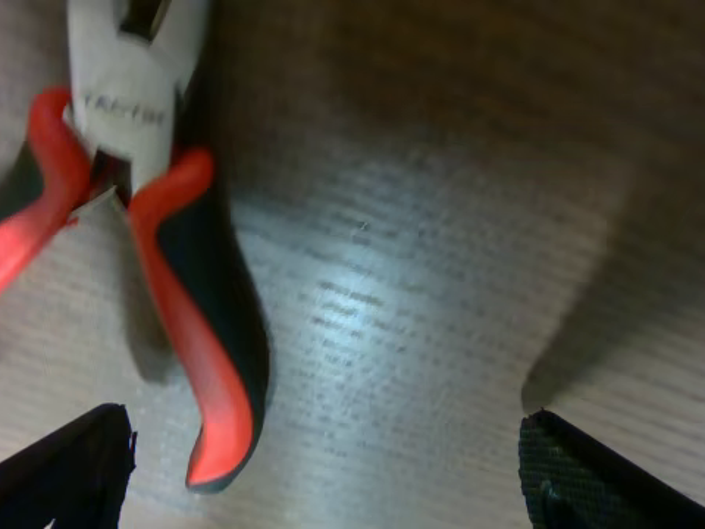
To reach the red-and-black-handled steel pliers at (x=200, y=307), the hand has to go left.
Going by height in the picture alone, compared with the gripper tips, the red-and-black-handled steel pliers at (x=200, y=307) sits higher.
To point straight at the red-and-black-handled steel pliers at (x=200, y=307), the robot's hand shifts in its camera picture up.
